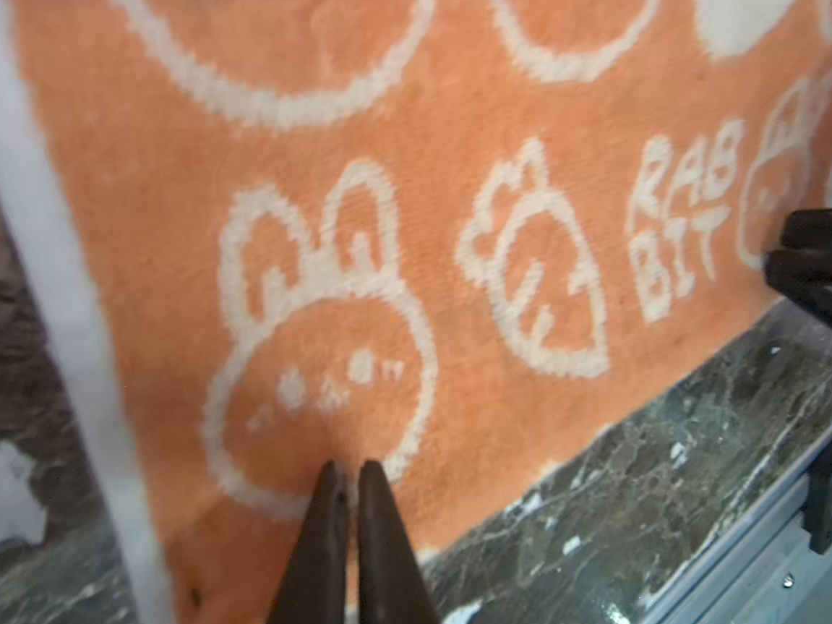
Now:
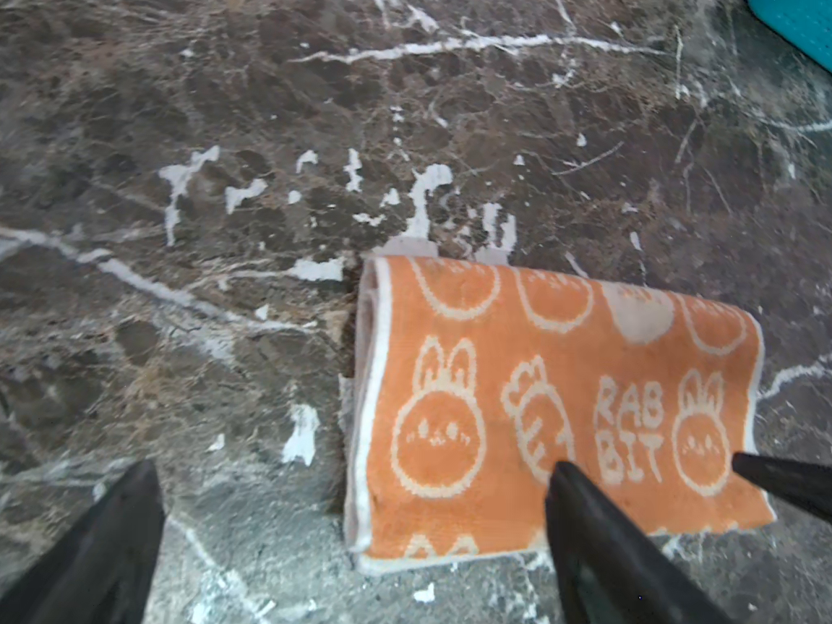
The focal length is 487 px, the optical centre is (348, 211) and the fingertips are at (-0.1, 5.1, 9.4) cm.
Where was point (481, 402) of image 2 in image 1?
[415, 283]
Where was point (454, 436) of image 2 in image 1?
[368, 375]
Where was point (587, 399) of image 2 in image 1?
[619, 191]
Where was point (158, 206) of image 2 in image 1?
out of view
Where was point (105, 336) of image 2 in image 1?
out of view
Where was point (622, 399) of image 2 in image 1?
[677, 169]
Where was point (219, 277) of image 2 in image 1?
out of view
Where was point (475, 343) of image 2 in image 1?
[388, 163]
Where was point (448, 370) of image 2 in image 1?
[327, 250]
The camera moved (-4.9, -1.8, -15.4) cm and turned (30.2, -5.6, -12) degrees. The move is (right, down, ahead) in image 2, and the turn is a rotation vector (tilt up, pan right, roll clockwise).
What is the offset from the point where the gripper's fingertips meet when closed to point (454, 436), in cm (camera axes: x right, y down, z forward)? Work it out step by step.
Match in image 1: (368, 375)
Lens distortion: small
With the camera's turn undone = (368, 375) rotated by (-30.2, 5.6, 12) degrees = (351, 776)
Disparity in y = 776 − 436 = 340 px
Pixels from centre = 776 − 211 = 565 px
Depth = (focal length × move down − pixels from centre × move ahead) / disparity = (487 × (-1.8) − 565 × (-15.4)) / 340 = (-876.6 − (-8701)) / 340 = 7824.4 / 340 = 23.0 cm
Right of the camera ≈ 5.0 cm
Down from the camera ≈ 10.0 cm
From the fingertips = (right, down, depth) − fingertips = (5.0, 10.0, 23.0) − (-0.1, 5.1, 9.4) = (5.1, 4.9, 13.6) cm
Between the fingers? no
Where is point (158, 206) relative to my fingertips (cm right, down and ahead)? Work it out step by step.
Match in image 1: out of view, so can't triangulate
Depth ≈ 20.7 cm
Right of the camera = (x − centre x) × depth / focal length = (158 − 348) × 20.7 / 487 = -8.1 cm
Down from the camera = (y − centre y) × depth / focal length = (206 − 211) × 20.7 / 487 = -0.2 cm
From the fingertips = (right, down, depth) − fingertips = (-8.1, -0.2, 20.7) − (-0.1, 5.1, 9.4) = (-8.0, -5.3, 11.3) cm
Between the fingers? no
